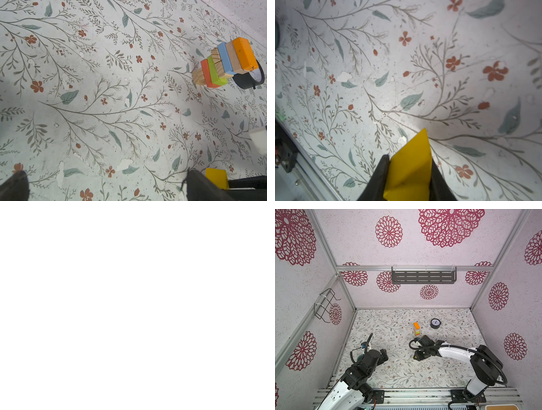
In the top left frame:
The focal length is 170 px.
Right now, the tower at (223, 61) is 35.2 centimeters from the gripper tips.
